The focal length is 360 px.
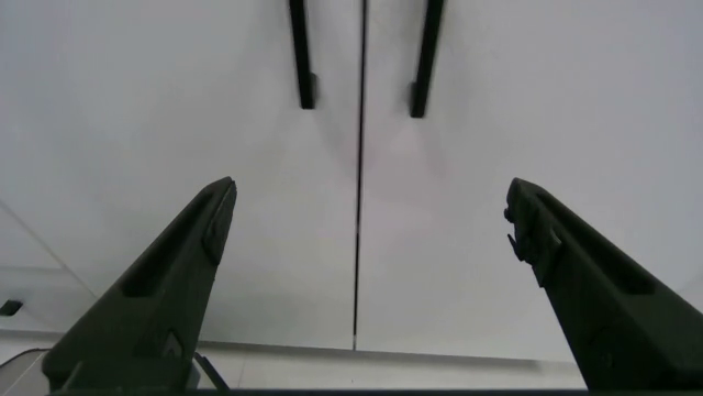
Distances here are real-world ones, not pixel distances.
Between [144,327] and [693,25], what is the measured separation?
34.0 cm

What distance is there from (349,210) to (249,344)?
39.8 centimetres

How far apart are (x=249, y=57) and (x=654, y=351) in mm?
276

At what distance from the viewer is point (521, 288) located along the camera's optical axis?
1.427 feet

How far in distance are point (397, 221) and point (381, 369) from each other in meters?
0.348

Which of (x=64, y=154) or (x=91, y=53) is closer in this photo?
(x=91, y=53)

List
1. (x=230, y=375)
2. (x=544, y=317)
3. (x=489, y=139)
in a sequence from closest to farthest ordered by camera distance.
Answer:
(x=489, y=139), (x=544, y=317), (x=230, y=375)

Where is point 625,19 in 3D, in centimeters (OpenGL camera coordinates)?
(18.3, 11.7, -23.1)

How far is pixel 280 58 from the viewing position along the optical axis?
0.877ft

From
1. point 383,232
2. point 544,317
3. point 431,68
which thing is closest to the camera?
point 431,68

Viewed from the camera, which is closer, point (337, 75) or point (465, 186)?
point (337, 75)

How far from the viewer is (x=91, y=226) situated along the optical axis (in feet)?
1.382

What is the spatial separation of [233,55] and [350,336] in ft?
1.418

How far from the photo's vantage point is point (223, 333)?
57.7cm

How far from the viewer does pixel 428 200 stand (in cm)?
35.0

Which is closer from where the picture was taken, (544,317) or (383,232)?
(383,232)

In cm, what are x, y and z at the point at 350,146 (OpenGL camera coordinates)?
(0.4, 4.5, -31.5)

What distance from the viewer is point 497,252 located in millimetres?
393

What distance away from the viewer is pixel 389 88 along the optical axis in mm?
276

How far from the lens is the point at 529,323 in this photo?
0.486 meters

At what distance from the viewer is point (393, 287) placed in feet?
1.478

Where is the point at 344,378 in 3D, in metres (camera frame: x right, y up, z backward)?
(-0.004, -0.300, -0.593)

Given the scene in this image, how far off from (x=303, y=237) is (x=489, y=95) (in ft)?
0.773
